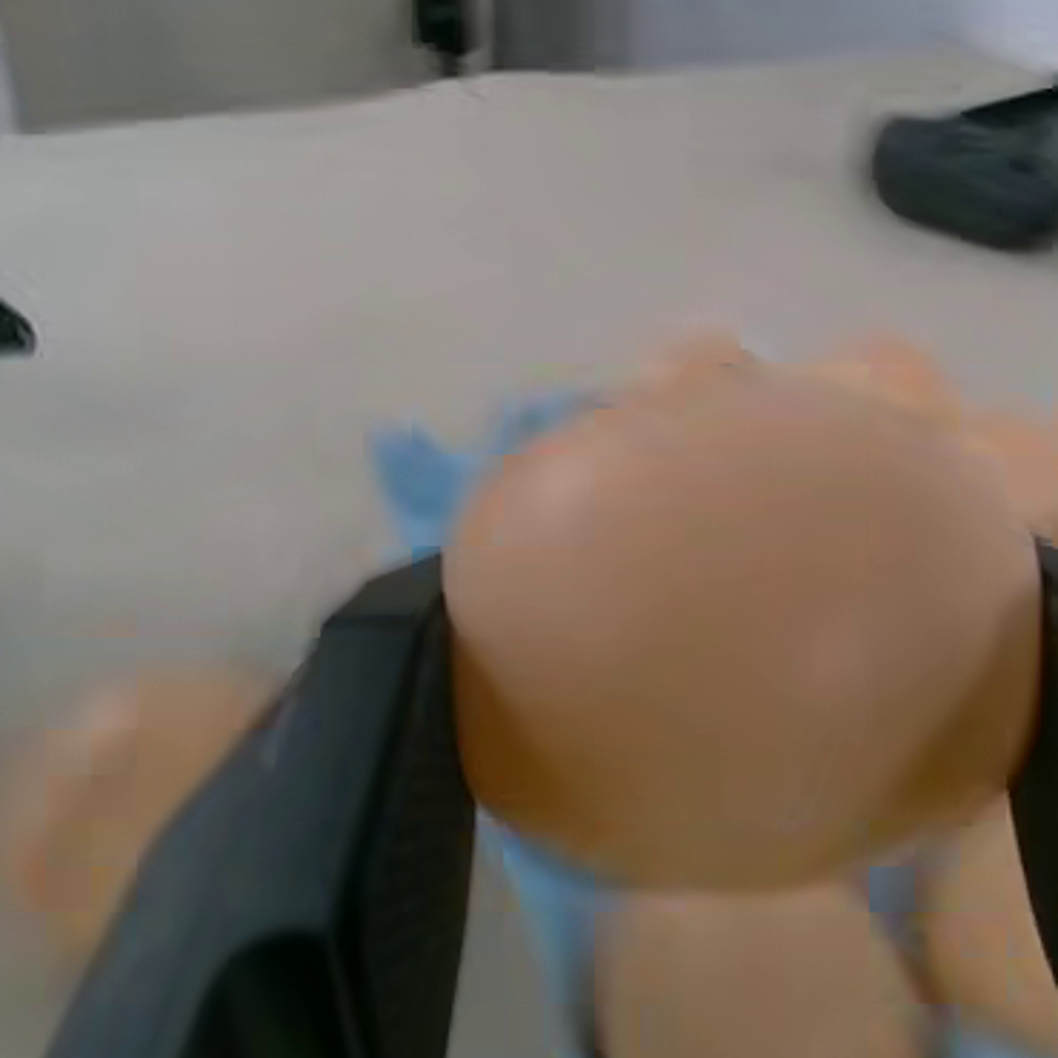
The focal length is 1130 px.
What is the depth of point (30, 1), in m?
0.844
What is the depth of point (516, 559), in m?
0.082
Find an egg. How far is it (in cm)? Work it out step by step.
Pixel: (747, 601)
Edge pixels: (456, 656), (1040, 604)
Size in pixels = √((1040 - 456)² + (656 - 604)²) = 586 px
True size ≈ 4.3 cm
Distance from the camera = focal length · true size / size in pixels = 1130 · 4.3 / 586 = 8.3 cm
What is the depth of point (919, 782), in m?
0.080
